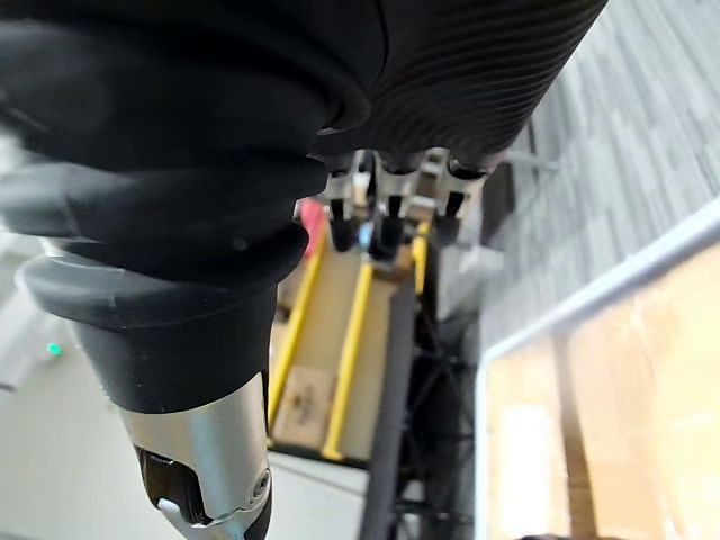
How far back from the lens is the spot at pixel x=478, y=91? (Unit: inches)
3.0 in

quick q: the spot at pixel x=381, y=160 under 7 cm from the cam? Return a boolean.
false

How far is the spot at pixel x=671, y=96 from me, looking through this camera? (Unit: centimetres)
80.4 cm

